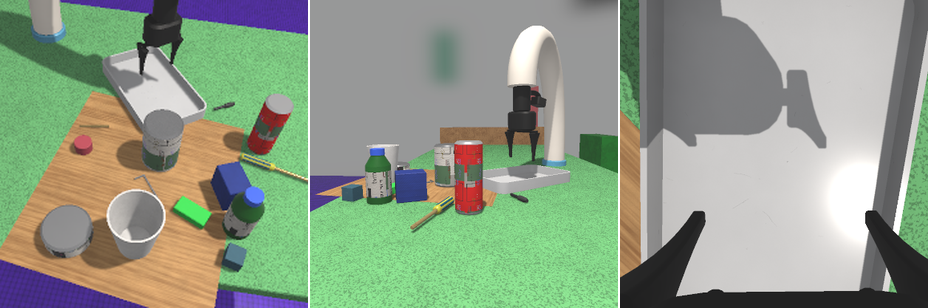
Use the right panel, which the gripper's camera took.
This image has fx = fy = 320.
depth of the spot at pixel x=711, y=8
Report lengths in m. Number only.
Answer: 0.194
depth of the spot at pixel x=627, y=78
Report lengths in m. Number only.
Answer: 0.208
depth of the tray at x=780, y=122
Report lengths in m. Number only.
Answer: 0.207
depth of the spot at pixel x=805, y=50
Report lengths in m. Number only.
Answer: 0.196
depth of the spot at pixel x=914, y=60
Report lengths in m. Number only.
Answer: 0.183
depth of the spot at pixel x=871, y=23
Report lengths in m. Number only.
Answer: 0.191
